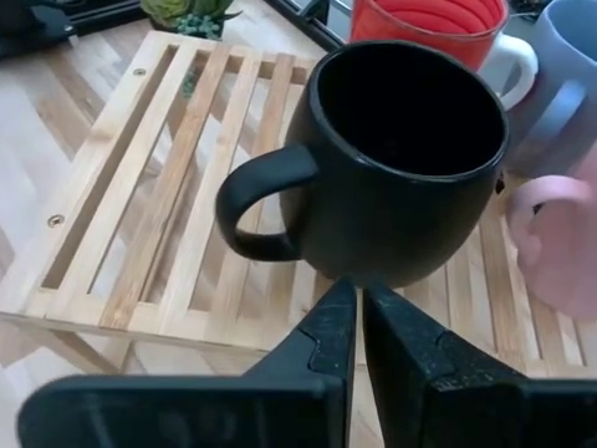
what depth is the spot at (208, 321) at
Report lengths in meters. Number only.
Answer: 0.224
So how far away from us is the spot at (138, 23) in this picture (meters)? Number only.
Answer: 0.662
is the spot at (485, 288) more distant from the lens than the spot at (450, 410)
Answer: yep
between the spot at (372, 428) and the spot at (310, 105) which is further from camera
Answer: spot at (372, 428)
Estimate depth: the spot at (542, 322). Report lengths in meters. Number only.
Answer: 0.234
